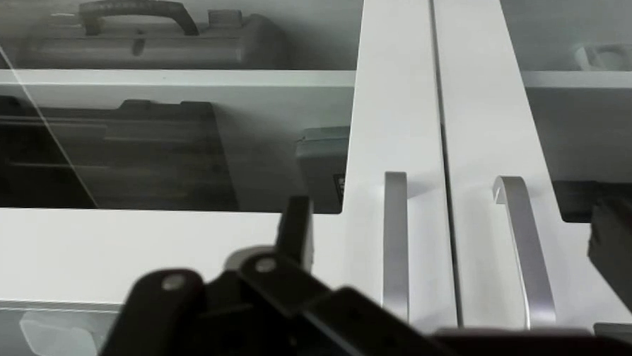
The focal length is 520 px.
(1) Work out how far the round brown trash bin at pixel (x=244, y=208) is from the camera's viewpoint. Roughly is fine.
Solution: I'd need a view that shows the round brown trash bin, and this one doesn't.
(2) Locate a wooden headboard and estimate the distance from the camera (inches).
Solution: I'd need a view that shows the wooden headboard, and this one doesn't.
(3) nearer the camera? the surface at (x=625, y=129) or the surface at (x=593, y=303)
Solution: The surface at (x=593, y=303)
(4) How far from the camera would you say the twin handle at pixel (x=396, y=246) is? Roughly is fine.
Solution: 10 in
